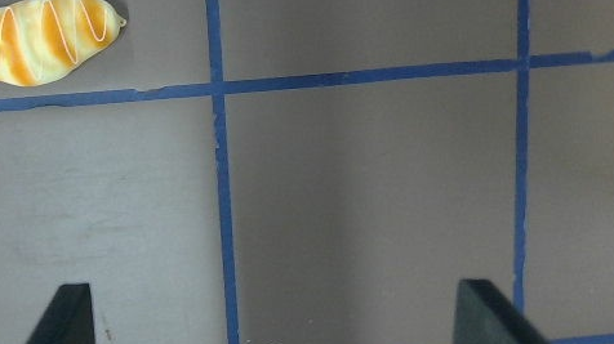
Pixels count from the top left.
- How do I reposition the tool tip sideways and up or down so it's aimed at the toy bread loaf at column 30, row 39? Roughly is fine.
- Left 158 mm and up 61 mm
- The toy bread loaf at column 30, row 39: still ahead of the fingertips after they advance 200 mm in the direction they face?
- Yes
